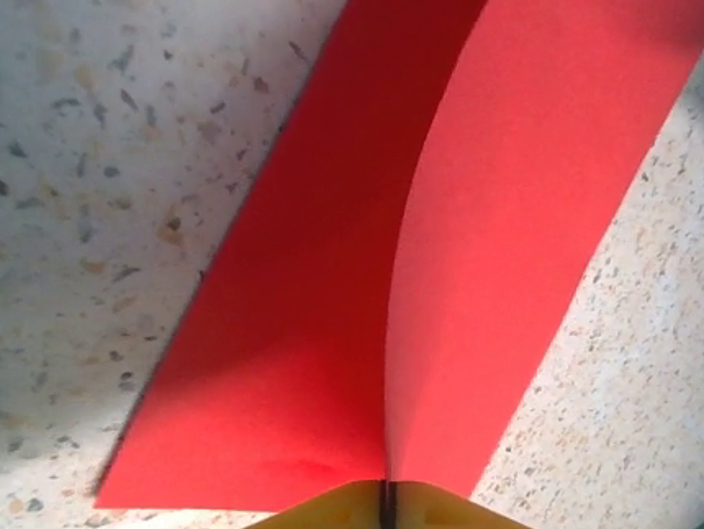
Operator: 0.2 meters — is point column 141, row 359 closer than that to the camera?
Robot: yes
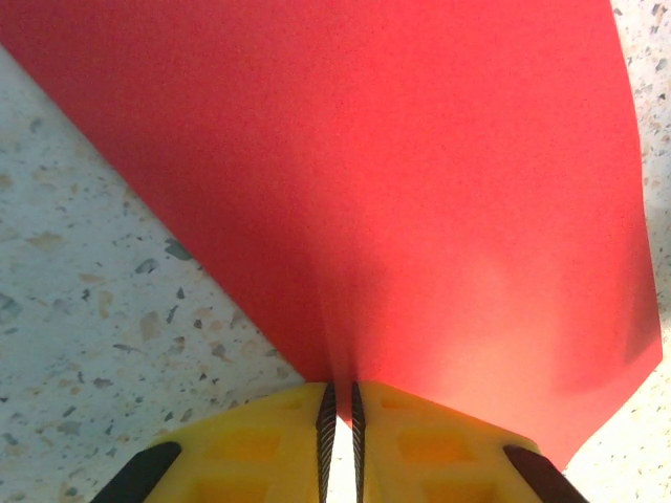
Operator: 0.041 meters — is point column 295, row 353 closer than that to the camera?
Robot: no
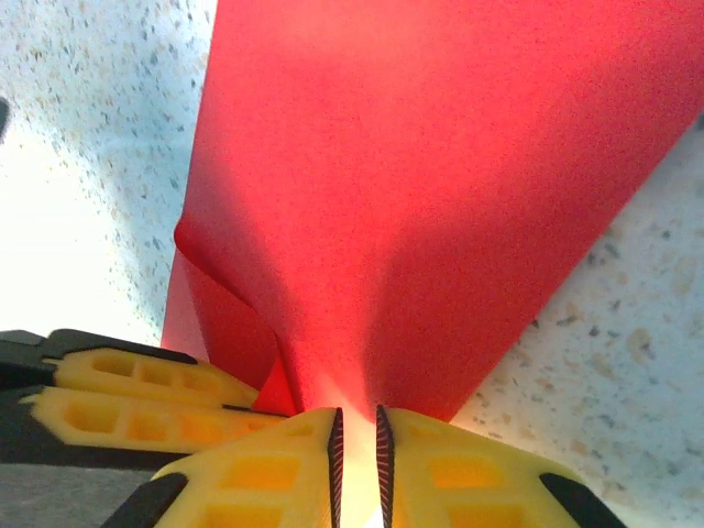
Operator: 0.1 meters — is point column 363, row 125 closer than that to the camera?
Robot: yes
